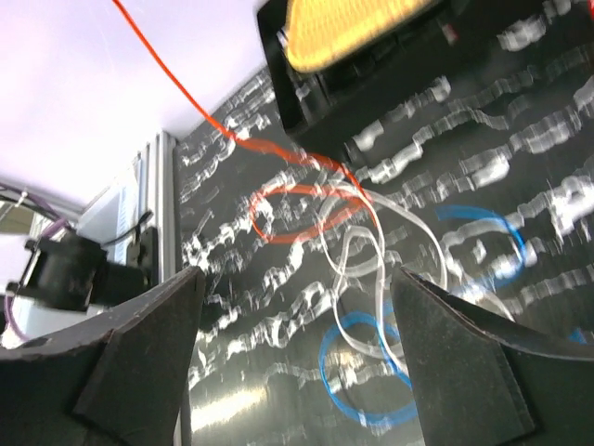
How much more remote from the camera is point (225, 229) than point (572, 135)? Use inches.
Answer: Point (225, 229) is farther by 7.9 in.
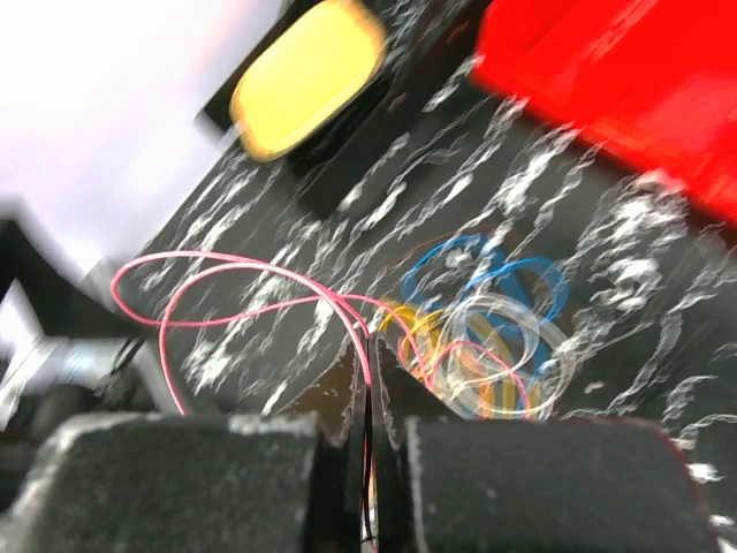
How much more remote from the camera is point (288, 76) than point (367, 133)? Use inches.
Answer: Point (288, 76) is farther by 5.2 in.
